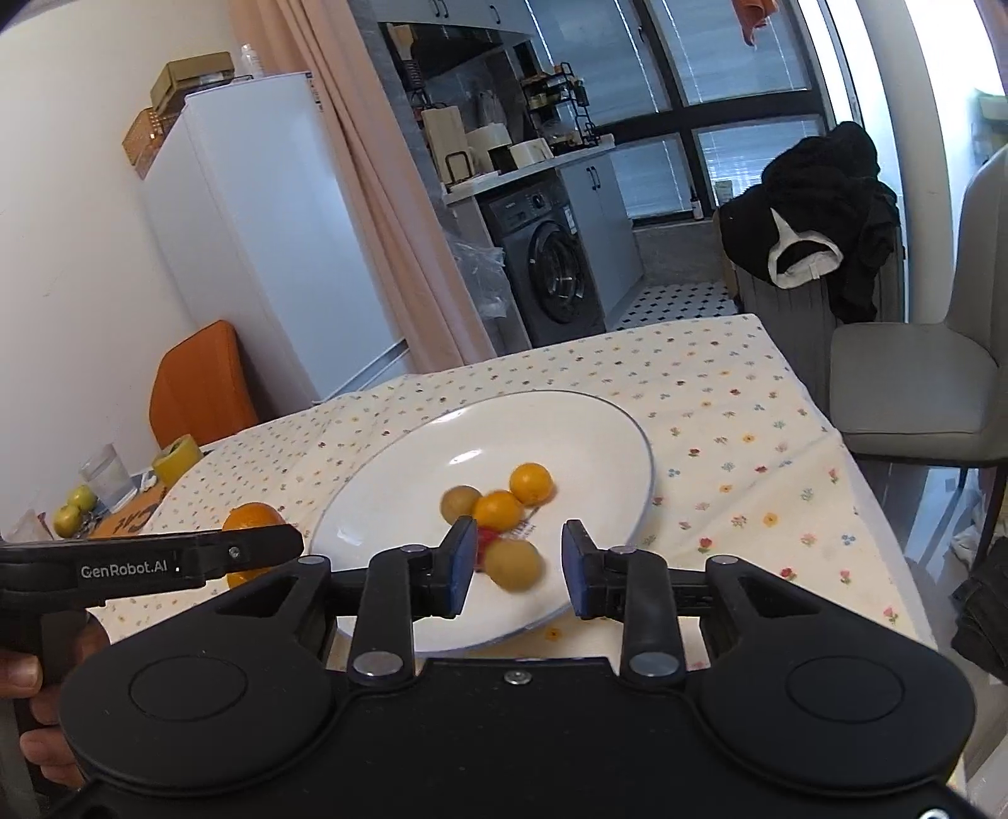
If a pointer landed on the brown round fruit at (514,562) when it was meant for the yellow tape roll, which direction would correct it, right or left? left
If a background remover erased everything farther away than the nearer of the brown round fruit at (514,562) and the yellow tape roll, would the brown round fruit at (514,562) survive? yes
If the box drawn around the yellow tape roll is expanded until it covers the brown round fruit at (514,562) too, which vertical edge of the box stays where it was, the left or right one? left
